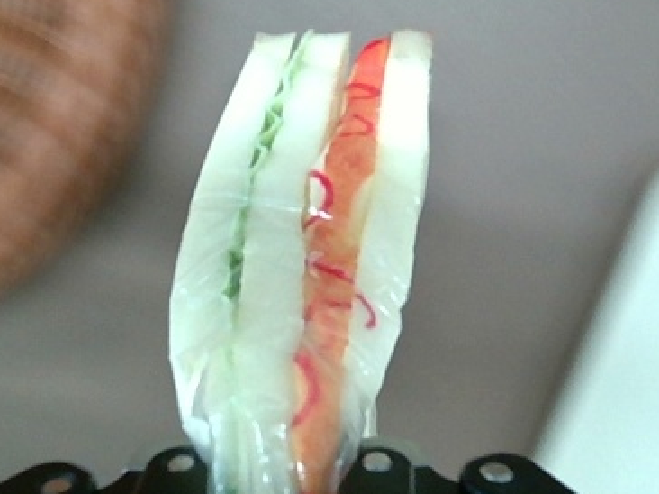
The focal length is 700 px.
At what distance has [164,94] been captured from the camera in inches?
11.02

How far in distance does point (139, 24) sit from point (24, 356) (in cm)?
16.2

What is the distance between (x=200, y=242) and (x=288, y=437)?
4.9 centimetres

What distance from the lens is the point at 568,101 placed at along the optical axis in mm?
284

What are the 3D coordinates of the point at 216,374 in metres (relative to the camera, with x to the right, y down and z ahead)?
(-0.022, 0.025, 0.142)

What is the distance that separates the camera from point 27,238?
0.810 ft

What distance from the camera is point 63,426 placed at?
0.318 meters

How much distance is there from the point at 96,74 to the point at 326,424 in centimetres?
16.4

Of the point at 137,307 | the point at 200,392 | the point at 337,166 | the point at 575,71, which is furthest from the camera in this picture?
the point at 137,307

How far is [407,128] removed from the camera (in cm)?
16.9

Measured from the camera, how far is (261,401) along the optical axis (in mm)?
139

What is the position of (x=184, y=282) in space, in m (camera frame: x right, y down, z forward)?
(-0.032, 0.007, 0.155)

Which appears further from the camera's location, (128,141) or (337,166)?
(128,141)

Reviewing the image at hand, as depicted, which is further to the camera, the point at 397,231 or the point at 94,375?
the point at 94,375

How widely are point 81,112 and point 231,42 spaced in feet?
0.217

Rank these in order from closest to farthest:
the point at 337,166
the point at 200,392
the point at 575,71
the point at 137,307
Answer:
the point at 200,392 → the point at 337,166 → the point at 575,71 → the point at 137,307

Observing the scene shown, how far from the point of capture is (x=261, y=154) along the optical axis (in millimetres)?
170

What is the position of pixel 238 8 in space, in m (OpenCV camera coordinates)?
(-0.036, -0.096, 0.272)

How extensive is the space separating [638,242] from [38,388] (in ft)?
0.878

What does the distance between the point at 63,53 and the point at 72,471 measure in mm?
192

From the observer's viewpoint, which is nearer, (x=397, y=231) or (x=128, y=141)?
(x=397, y=231)

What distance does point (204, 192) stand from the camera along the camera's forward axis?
167 mm

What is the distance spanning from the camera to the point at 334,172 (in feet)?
0.543
